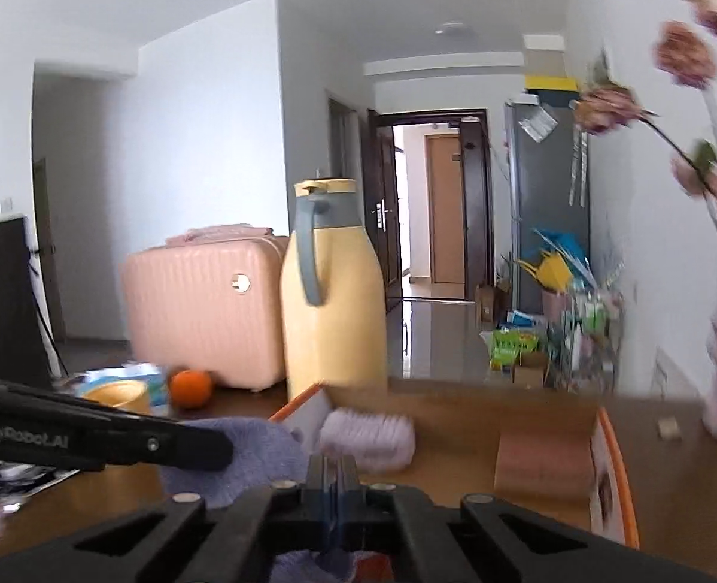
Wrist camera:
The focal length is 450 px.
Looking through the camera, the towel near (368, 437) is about 0.4 m away.
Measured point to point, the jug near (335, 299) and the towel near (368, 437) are 0.2 m apart.
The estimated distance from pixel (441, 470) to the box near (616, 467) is 0.2 m.
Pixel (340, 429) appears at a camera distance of 0.5 m.
